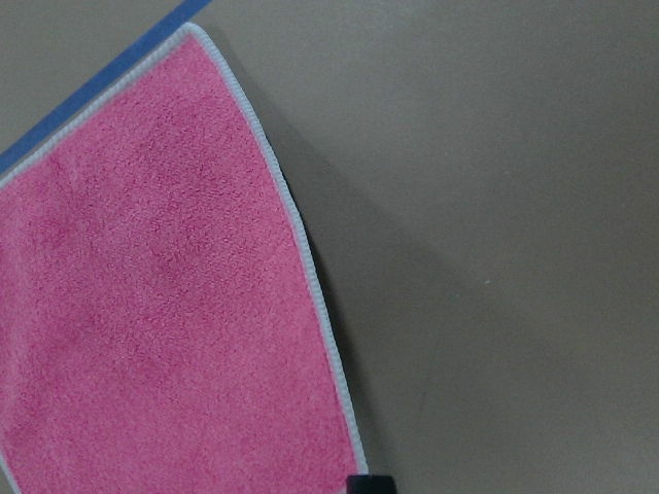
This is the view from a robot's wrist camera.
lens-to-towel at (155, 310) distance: 257 mm
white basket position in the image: No white basket in this image
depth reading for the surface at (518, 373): 220 mm
